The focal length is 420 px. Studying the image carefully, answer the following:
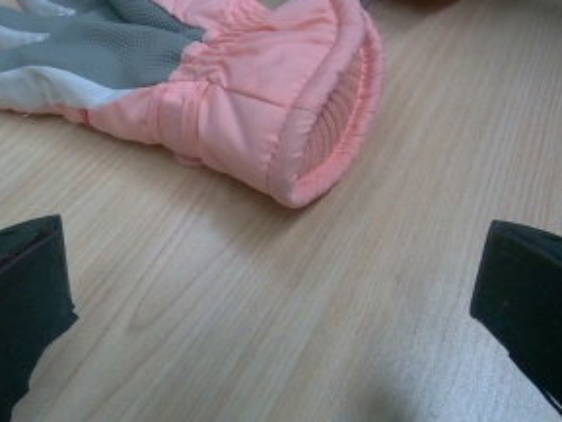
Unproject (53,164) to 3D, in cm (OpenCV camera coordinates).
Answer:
(-9.6, -2.0, 16.9)

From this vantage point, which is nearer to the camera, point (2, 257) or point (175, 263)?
point (2, 257)

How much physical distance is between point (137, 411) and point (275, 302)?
51 mm

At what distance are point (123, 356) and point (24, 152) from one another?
0.109 meters

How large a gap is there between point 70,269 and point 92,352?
32 mm

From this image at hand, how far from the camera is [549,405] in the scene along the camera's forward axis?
12.0 centimetres

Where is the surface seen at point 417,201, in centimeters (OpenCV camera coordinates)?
(5.0, -0.3, 16.4)

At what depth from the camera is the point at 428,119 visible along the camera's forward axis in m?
0.196

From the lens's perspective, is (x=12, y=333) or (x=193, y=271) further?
(x=193, y=271)

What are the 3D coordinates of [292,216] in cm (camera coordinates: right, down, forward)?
(0.4, 0.2, 15.6)

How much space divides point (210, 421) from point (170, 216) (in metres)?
0.073

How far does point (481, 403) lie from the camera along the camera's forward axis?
4.65 inches

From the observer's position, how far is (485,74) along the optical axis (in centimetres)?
22.1

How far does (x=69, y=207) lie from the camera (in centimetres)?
15.4

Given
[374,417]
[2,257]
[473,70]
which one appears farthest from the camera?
[473,70]

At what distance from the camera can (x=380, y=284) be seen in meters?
0.140

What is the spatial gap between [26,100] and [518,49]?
247mm

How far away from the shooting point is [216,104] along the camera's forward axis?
0.145 meters

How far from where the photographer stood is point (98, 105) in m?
0.168

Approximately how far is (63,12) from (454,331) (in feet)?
0.744

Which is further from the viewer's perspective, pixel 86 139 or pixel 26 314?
pixel 86 139

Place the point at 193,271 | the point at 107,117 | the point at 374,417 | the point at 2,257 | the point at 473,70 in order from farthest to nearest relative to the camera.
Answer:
the point at 473,70 > the point at 107,117 > the point at 193,271 > the point at 374,417 > the point at 2,257

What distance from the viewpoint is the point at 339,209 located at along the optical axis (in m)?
0.160
